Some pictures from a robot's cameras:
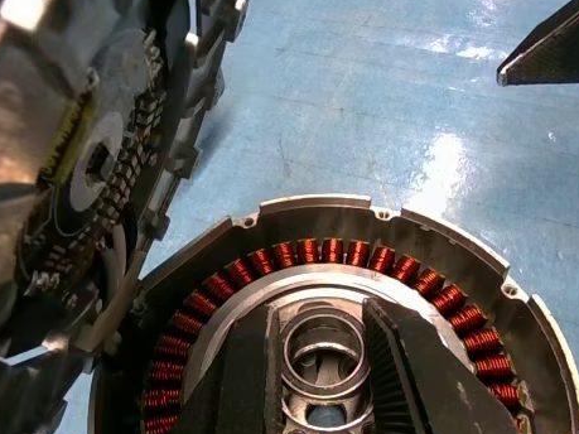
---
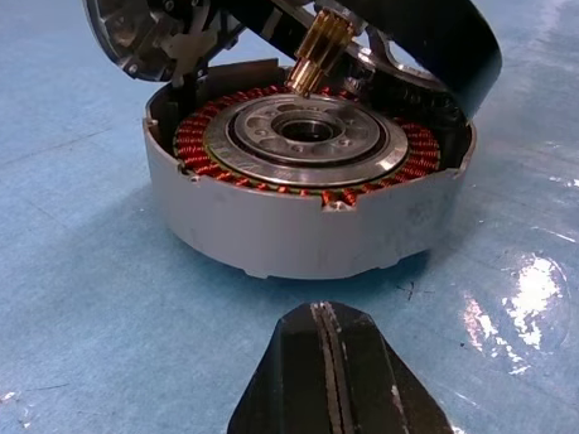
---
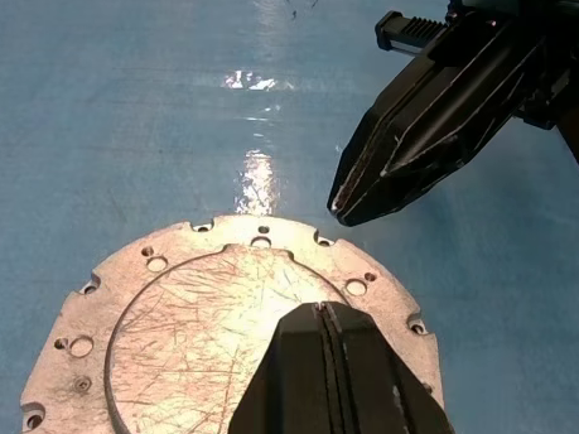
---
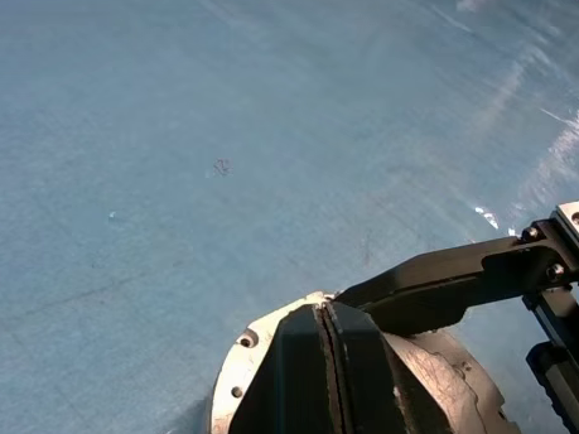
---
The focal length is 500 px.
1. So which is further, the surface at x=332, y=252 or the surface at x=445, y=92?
The surface at x=445, y=92.
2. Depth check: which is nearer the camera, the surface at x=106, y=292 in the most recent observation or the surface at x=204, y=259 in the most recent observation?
The surface at x=106, y=292 in the most recent observation.
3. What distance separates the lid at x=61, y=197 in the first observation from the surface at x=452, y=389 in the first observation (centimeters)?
5.9 cm.
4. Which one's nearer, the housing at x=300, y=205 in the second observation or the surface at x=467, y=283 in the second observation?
The housing at x=300, y=205 in the second observation.
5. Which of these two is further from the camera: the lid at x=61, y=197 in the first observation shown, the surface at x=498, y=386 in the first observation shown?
The surface at x=498, y=386 in the first observation shown.
